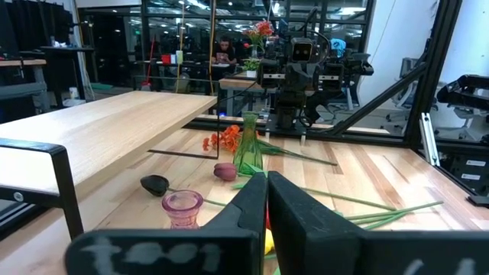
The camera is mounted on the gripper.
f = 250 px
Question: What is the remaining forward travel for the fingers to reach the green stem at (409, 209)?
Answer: About 26.4 cm

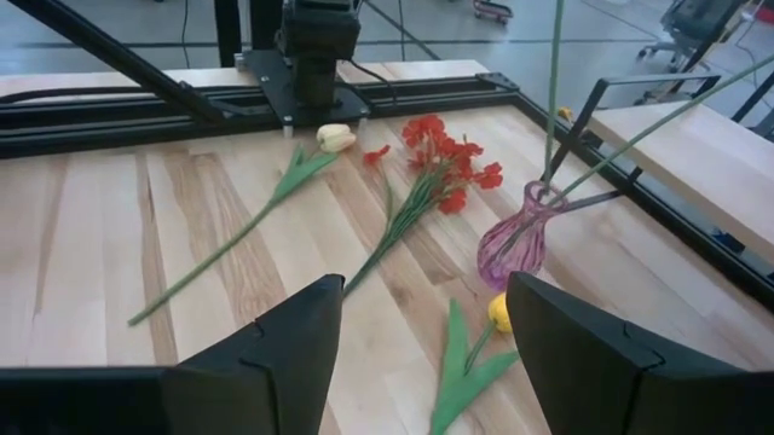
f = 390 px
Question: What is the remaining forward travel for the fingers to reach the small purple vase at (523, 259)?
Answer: About 24.0 cm

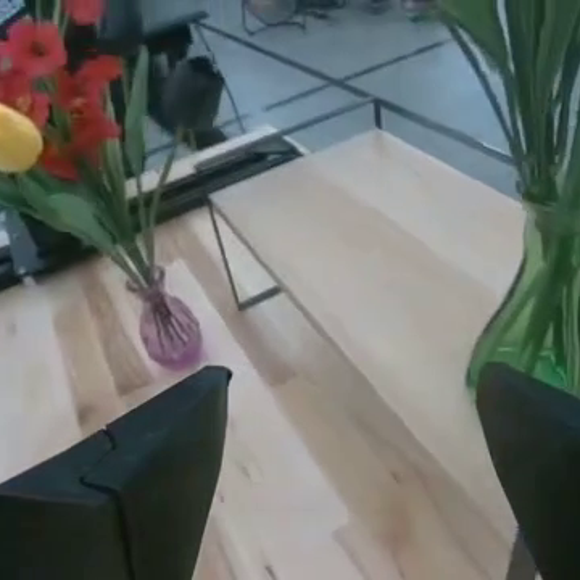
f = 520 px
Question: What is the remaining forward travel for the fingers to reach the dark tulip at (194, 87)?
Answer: About 23.5 cm

